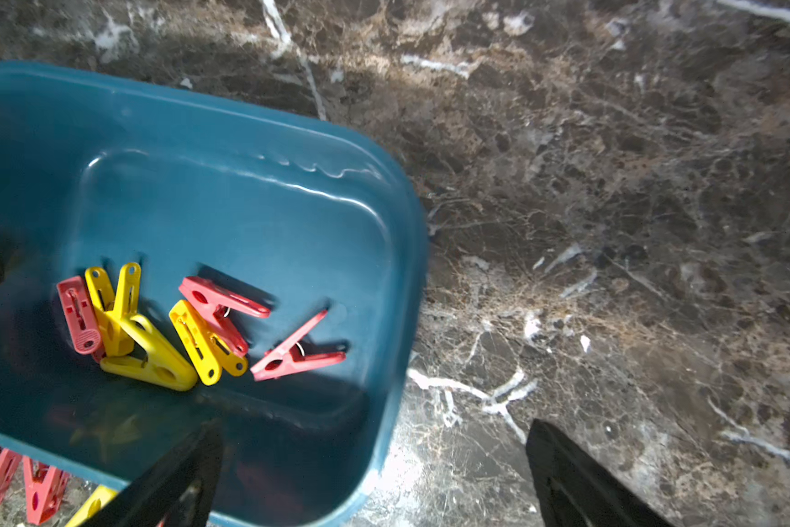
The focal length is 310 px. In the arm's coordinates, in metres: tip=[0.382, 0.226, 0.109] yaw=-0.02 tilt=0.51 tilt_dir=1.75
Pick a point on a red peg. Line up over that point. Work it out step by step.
Red peg: at (45, 478)
Spot straight below the gripper: (389, 359)
Gap right in the picture ≈ -0.232 m
Gap up in the picture ≈ -0.085 m
Picture right, in the arm's axes = (cos(yaw), sin(yaw)) = (cos(-0.02), sin(-0.02)) = (1.000, -0.020)
Picture up, in the arm's axes = (-sin(yaw), cos(yaw)) = (0.020, 1.000)
Move = gap right × picture right + gap up × picture up = -0.232 × (1.000, -0.020) + (-0.085) × (0.020, 1.000) = (-0.234, -0.080) m
Target = tip + move = (0.382, 0.226) + (-0.234, -0.080) = (0.148, 0.146) m
Length of the move = √((-0.234)² + (-0.080)²) = 0.247 m
Lined up to begin with (within 0.02 m)? 0.247 ≥ 0.02, so no
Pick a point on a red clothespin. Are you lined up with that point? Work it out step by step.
Red clothespin: at (292, 364)
Spot straight below the gripper: (389, 359)
Gap right in the picture ≈ -0.057 m
Gap up in the picture ≈ -0.004 m
Picture right, in the arm's axes = (cos(yaw), sin(yaw)) = (cos(-0.02), sin(-0.02)) = (1.000, -0.020)
Picture up, in the arm's axes = (-sin(yaw), cos(yaw)) = (0.020, 1.000)
Move = gap right × picture right + gap up × picture up = -0.057 × (1.000, -0.020) + (-0.004) × (0.020, 1.000) = (-0.057, -0.003) m
Target = tip + move = (0.382, 0.226) + (-0.057, -0.003) = (0.325, 0.223) m
Length of the move = √((-0.057)² + (-0.003)²) = 0.057 m
Lined up (within 0.02 m)? 0.057 ≥ 0.02, so no
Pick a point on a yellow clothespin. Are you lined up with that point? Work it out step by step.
Yellow clothespin: at (209, 354)
Spot straight below the gripper: (389, 359)
Gap right in the picture ≈ -0.105 m
Gap up in the picture ≈ 0.001 m
Picture right, in the arm's axes = (cos(yaw), sin(yaw)) = (cos(-0.02), sin(-0.02)) = (1.000, -0.020)
Picture up, in the arm's axes = (-sin(yaw), cos(yaw)) = (0.020, 1.000)
Move = gap right × picture right + gap up × picture up = -0.105 × (1.000, -0.020) + 0.001 × (0.020, 1.000) = (-0.105, 0.003) m
Target = tip + move = (0.382, 0.226) + (-0.105, 0.003) = (0.277, 0.229) m
Length of the move = √((-0.105)² + 0.003²) = 0.105 m
Lined up (within 0.02 m)? 0.105 ≥ 0.02, so no
